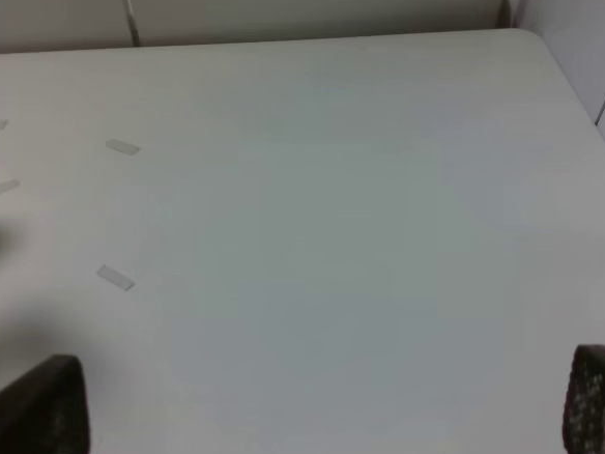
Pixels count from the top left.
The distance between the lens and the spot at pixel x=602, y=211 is 51.7 cm.
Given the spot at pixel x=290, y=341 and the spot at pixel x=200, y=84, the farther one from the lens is the spot at pixel x=200, y=84.
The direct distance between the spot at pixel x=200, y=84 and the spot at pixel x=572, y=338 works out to 41.7 cm.
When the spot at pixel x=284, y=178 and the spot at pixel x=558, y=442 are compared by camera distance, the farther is the spot at pixel x=284, y=178.
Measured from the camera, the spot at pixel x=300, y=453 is 38.0 cm away.
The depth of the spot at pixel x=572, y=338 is 43.4 cm.
